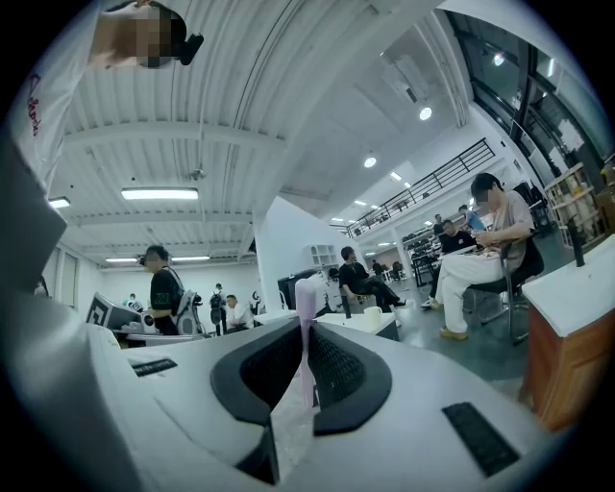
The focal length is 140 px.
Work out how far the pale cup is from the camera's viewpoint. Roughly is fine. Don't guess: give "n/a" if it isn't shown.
Looks like 0.7 m.
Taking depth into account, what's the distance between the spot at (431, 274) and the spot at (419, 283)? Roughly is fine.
About 0.4 m.
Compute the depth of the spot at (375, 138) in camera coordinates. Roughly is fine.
About 4.8 m from the camera.
